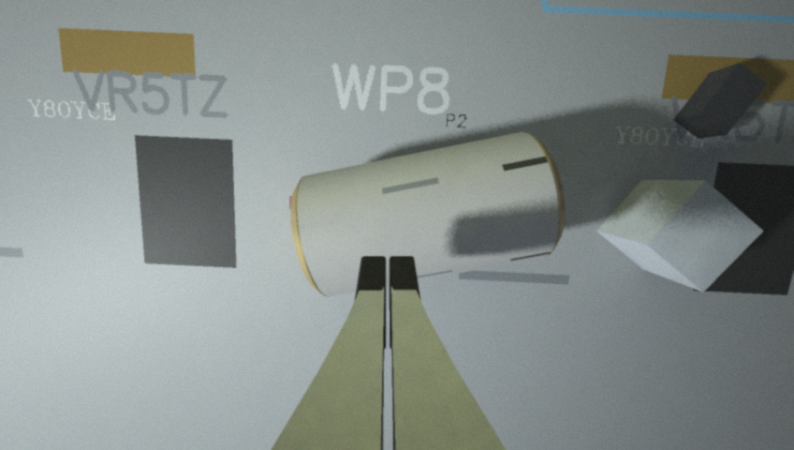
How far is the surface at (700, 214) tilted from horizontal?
0°
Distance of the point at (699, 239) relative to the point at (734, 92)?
87 millimetres
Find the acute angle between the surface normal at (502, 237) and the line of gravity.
22°
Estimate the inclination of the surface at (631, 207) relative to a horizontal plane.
90°
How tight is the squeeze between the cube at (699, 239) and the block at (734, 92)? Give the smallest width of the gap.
38 millimetres
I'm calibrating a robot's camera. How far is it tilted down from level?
81°
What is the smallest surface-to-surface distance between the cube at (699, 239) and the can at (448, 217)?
49 millimetres
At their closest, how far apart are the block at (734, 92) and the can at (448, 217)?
100 millimetres
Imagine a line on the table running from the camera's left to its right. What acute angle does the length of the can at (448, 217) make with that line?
11°
